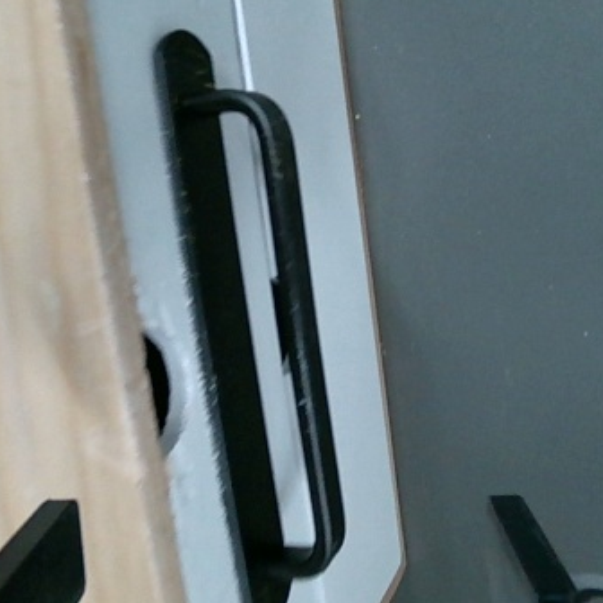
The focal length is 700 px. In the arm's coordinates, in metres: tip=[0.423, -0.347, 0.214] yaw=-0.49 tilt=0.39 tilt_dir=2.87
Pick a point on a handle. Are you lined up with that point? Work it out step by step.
Handle: at (275, 560)
Where the gripper would land: (470, 328)
Error right in the picture ≈ -0.040 m
Error up in the picture ≈ -0.053 m
Picture right, in the arm's axes = (cos(yaw), sin(yaw)) = (cos(-0.49), sin(-0.49)) = (0.882, -0.471)
Picture up, in the arm's axes = (-sin(yaw), cos(yaw)) = (0.471, 0.882)
Move = error right · picture right + error up · picture up = -0.040 · (0.882, -0.471) + (-0.053) · (0.471, 0.882) = (-0.060, -0.028) m
New position = tip + move = (0.423, -0.347) + (-0.060, -0.028) = (0.363, -0.375) m
Length of the move = √((-0.060)² + (-0.028)²) = 0.066 m
Lined up (within 0.02 m)? 0.066 ≥ 0.02, so no
